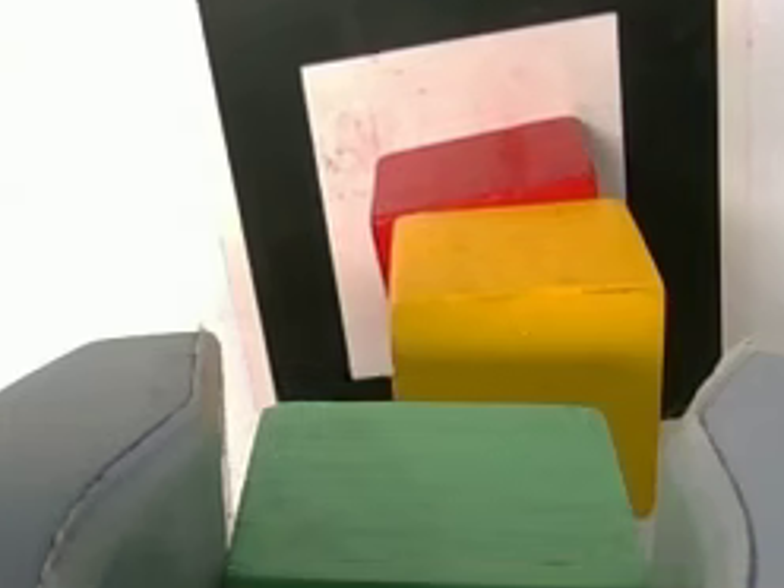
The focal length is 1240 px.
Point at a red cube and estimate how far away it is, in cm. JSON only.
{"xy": [478, 181], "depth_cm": 22.5}
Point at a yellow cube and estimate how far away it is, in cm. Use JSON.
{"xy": [526, 324], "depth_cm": 18.5}
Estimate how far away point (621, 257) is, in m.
0.190
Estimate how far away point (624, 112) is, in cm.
24.3
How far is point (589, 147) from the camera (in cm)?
24.7
